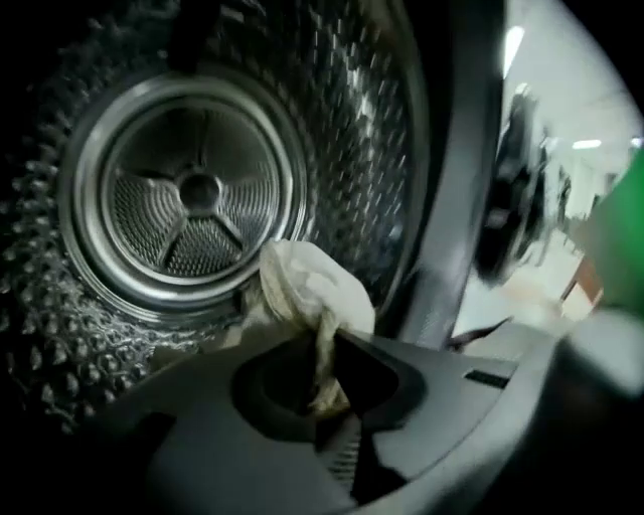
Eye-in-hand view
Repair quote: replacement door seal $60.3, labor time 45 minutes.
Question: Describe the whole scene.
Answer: A gripper holds a pale, off-white piece of cloth at the opening of a shiny metal drum, like that of a washing machine or dryer. The drum has a textured wall and a round back with spokes meeting at a hub. To the right, outside the machine, is a bright, blurry room with ceiling lights and a green shape at the edge.

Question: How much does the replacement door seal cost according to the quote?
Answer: $60.3

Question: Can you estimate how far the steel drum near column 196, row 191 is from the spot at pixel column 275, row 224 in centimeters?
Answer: 22.4 cm

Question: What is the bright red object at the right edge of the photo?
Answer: It's green, not red; a blurry, smooth shape.

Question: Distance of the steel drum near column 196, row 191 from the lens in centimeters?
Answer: 26.1 cm

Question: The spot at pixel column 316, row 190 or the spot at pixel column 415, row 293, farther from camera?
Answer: the spot at pixel column 316, row 190

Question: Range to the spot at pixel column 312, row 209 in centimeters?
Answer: 46.0 cm

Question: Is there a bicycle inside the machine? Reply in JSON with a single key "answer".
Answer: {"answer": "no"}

